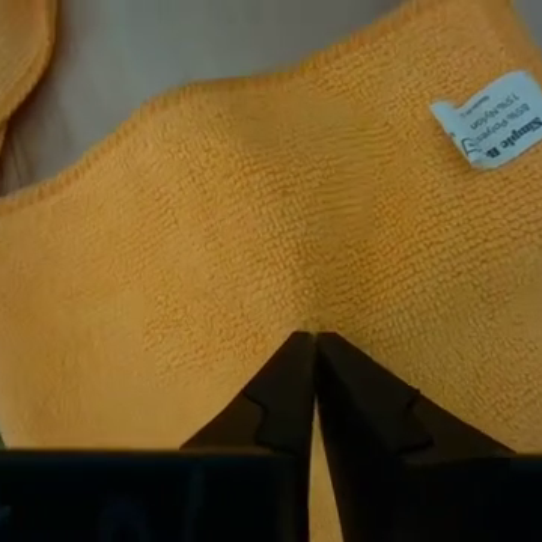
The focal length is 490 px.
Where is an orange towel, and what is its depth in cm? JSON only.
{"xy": [280, 208], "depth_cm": 11.3}
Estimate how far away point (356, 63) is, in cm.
12.5
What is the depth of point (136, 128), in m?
0.127
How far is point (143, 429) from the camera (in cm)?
13.0
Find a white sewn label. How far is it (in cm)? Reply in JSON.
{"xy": [508, 118], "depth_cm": 11.3}
